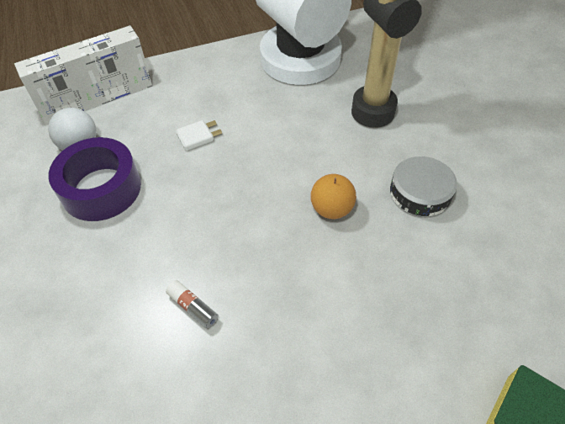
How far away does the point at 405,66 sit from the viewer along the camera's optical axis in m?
0.864

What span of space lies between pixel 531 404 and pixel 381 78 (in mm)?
452

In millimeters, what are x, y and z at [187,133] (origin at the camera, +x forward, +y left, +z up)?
(757, 145, 121)

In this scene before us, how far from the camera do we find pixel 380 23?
0.637 meters

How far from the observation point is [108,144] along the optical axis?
0.698 meters

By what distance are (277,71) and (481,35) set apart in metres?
0.391

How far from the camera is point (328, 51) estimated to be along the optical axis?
835 mm

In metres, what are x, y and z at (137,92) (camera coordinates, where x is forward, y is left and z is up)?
(0.834, 0.245, 0.203)

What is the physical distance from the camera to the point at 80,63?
2.445ft

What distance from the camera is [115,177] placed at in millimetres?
663

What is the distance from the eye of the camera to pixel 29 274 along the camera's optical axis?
63.1cm

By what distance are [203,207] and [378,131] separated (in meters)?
0.297

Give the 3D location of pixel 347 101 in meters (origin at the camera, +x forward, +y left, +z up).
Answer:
(0.814, -0.107, 0.181)

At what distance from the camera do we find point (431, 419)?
525 mm

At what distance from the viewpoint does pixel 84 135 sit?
716mm

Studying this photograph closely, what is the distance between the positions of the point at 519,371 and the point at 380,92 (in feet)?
1.369
